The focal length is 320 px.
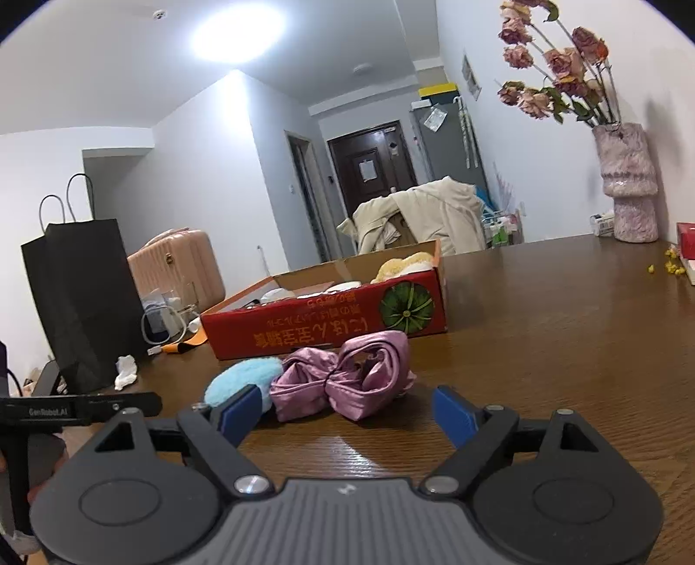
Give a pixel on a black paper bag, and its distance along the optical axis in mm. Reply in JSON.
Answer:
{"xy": [82, 300], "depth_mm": 447}

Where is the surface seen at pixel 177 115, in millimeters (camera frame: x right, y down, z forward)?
(-1919, -2199, 2715)

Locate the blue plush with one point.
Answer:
(243,378)

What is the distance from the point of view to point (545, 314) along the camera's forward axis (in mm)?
304

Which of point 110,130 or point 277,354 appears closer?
point 277,354

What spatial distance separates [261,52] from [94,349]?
3152mm

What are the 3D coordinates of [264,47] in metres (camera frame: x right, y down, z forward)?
(-0.798, -2.486, 2.175)

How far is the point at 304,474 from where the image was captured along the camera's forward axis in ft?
0.62

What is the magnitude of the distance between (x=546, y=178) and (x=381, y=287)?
4.130 ft

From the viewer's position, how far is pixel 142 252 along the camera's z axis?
728 millimetres

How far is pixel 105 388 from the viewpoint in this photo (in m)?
0.46

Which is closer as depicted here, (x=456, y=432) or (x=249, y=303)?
(x=456, y=432)

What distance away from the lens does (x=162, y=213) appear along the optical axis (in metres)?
3.16

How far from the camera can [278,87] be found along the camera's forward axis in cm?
316.2

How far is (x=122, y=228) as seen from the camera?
11.104 ft

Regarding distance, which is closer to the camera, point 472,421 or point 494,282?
point 472,421

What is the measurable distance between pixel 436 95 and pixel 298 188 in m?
1.86

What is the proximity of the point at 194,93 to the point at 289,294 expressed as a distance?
135.81 inches

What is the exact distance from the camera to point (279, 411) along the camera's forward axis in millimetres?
247
